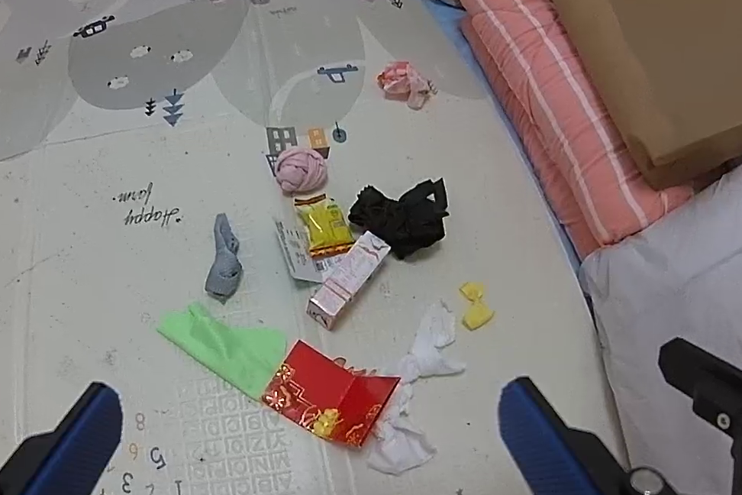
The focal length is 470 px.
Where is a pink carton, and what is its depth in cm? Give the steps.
Pixel: (349, 279)
Opposite edges: (315, 319), (378, 237)
Size in pixels = √((378 − 315)² + (319 − 237)²) = 103 px
Physical size ≈ 12.8 cm
Distance = focal length × physical size ÷ size in pixels = 470 × 12.8 ÷ 103 = 58.4 cm
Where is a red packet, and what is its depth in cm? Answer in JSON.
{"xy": [330, 397], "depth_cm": 53.1}
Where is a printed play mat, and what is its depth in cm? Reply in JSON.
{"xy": [0, 234], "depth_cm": 62.9}
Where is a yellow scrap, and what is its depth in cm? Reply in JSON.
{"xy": [477, 304], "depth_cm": 59.0}
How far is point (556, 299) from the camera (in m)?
0.595
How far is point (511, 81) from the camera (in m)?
0.686
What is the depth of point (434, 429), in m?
0.518
